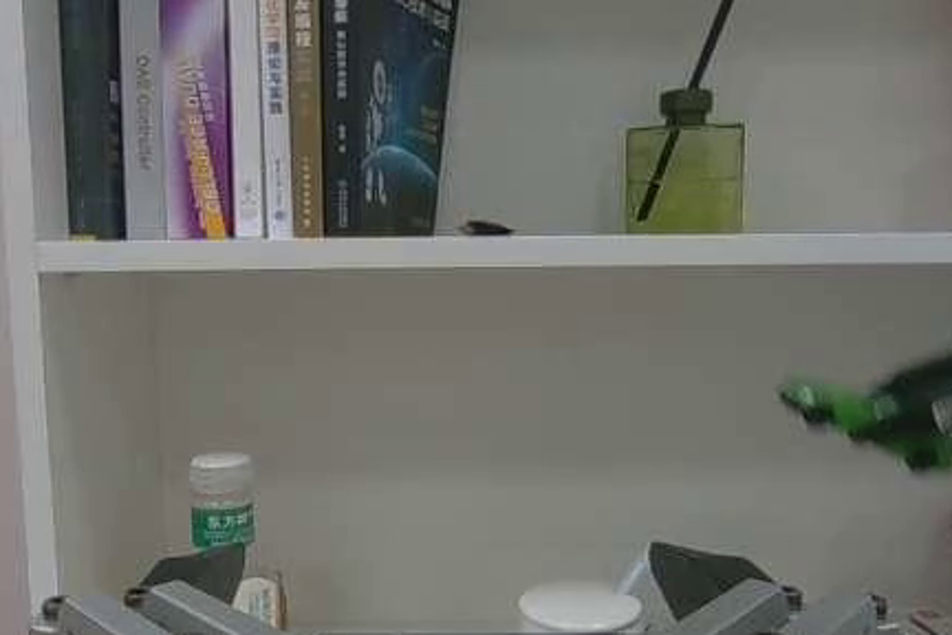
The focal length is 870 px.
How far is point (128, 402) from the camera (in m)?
0.69
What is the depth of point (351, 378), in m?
0.77
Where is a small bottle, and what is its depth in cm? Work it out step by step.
Location: (697, 199)
Edge pixels: (626, 160), (743, 160)
Span in pixels = 743 - 626 = 117 px
True span ≈ 8.9 cm
Distance = focal length · true span / span in pixels = 870 · 8.9 / 117 = 66.2 cm
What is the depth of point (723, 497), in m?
0.78
